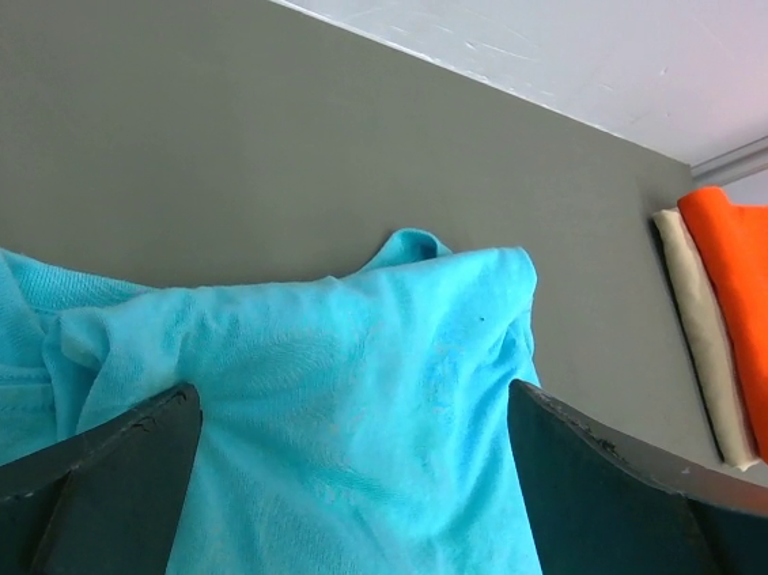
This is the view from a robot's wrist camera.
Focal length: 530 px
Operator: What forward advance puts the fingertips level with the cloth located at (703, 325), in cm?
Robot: 22.1cm
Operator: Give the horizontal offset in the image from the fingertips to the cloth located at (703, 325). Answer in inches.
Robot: right: 12.3in
